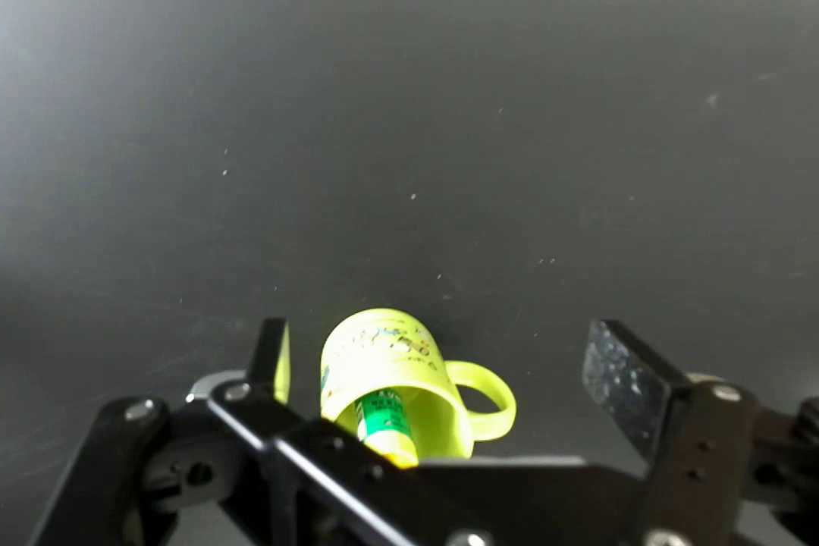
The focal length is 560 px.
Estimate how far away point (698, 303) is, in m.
0.40
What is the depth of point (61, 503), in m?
0.09
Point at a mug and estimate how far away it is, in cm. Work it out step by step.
Location: (379, 355)
Opposite edges: (324, 343), (499, 437)
Span in pixels = √((499 − 324)² + (437 − 343)²) = 199 px
Physical span ≈ 12.3 cm
Depth = focal length × physical span ÷ span in pixels = 560 × 12.3 ÷ 199 = 34.6 cm
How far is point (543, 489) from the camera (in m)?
0.09
